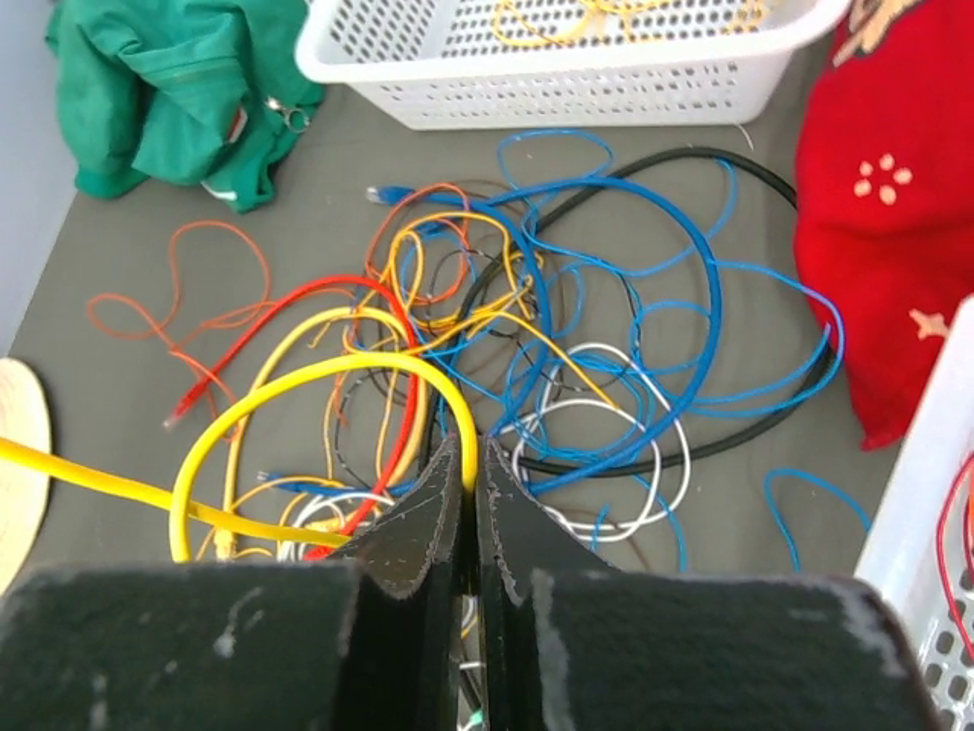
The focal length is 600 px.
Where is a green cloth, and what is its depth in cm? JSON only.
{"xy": [160, 76], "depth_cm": 45.5}
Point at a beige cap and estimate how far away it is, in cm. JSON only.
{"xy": [25, 422], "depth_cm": 52.1}
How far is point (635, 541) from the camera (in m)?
0.336
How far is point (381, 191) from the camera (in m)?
0.478
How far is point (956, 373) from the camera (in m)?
0.221
